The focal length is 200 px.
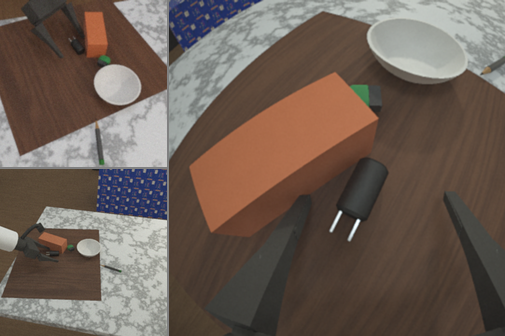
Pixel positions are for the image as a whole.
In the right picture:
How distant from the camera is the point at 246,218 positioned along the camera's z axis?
11.2 cm

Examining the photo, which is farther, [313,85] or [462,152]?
[462,152]

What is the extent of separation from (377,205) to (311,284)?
0.075m

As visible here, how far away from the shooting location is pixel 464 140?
0.157m

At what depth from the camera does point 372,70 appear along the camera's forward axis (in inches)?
7.46

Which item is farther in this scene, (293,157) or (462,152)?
(462,152)

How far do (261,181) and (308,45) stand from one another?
7.21 inches

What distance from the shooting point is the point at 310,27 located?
22.5 cm

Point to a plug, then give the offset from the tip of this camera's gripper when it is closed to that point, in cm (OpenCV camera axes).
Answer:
(369,96), offset (-0.1, -7.8, 2.8)

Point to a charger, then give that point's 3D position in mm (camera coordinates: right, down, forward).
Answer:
[361, 191], at (15, 15, 124)

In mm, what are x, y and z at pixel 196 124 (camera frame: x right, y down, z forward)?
(-153, -45, 182)

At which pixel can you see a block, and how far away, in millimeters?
[282,156], 109 millimeters

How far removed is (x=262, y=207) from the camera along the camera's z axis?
11.5cm

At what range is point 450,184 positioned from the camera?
14.4 centimetres

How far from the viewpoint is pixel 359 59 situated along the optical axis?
19.6 cm

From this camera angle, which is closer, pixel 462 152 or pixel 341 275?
pixel 341 275

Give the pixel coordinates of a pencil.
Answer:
(495, 66)

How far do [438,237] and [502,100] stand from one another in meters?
0.181

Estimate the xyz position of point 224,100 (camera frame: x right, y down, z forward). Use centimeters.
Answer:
(-12.3, -7.0, 19.0)

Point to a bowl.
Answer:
(416, 50)

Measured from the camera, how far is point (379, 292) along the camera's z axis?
122 mm

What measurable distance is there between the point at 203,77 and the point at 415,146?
265 mm
